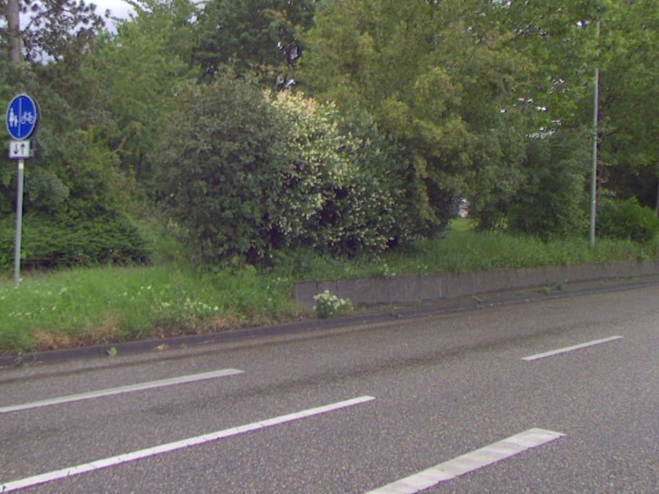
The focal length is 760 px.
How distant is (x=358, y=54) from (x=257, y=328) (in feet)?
24.6

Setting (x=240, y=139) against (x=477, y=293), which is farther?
(x=477, y=293)

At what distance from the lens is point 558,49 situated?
1878 centimetres

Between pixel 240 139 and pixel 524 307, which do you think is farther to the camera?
pixel 524 307

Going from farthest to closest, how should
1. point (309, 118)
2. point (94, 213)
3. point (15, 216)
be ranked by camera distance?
point (94, 213) > point (15, 216) > point (309, 118)

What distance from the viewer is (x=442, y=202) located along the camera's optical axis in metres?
16.6

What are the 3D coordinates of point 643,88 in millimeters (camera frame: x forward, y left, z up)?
(25228, -9531, 4761)

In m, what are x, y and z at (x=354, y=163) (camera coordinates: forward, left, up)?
(13.43, -0.41, 1.40)

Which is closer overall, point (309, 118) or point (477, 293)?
point (309, 118)

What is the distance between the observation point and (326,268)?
12.9 meters

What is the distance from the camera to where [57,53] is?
2324 cm

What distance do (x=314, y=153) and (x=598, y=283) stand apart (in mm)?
10276

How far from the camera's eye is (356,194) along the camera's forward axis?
45.6 feet

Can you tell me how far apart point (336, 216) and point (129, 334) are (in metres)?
6.11

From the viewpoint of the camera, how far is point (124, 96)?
28.5 metres

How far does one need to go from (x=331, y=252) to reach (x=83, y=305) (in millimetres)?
5094

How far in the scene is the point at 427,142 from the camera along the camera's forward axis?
48.0 ft

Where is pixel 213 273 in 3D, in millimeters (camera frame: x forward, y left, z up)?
(11570, 1781, -401)

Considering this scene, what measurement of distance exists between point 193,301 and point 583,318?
6642 millimetres

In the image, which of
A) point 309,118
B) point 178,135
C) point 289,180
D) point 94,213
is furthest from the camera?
point 94,213

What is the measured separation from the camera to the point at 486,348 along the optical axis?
997 centimetres

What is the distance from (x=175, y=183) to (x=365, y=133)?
13.4ft

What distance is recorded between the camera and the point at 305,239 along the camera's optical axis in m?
14.1
